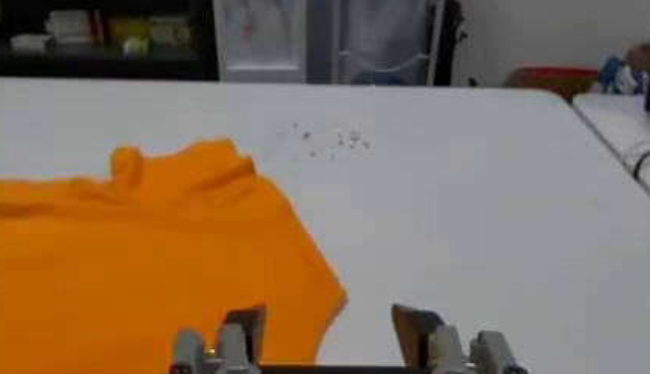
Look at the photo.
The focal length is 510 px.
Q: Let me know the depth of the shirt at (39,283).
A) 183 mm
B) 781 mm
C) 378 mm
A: C
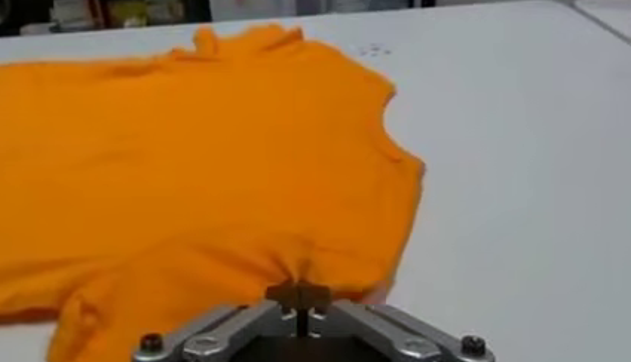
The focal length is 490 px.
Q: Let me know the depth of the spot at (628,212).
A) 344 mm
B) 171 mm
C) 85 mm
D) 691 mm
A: A
